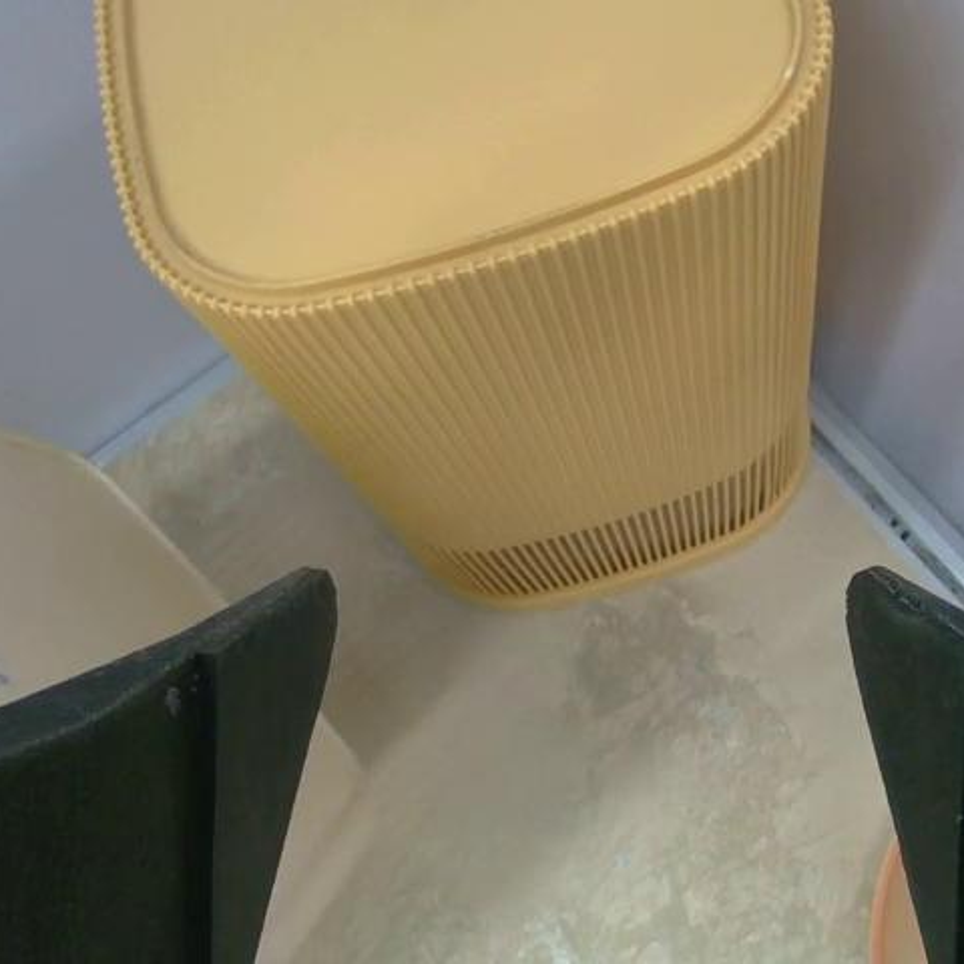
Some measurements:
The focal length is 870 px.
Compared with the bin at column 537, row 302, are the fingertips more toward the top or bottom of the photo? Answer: bottom
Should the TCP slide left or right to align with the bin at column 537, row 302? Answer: left
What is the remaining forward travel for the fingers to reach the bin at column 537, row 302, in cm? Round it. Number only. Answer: 11
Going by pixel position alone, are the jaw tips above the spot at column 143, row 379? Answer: no
